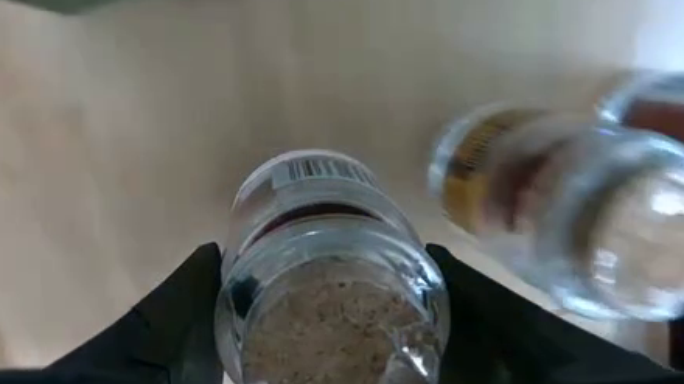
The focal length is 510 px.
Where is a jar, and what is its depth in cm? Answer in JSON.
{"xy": [331, 305], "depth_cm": 7.1}
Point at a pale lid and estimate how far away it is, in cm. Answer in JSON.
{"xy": [663, 247], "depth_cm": 10.7}
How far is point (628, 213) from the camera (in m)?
0.11
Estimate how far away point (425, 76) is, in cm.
18.3
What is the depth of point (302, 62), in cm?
17.6
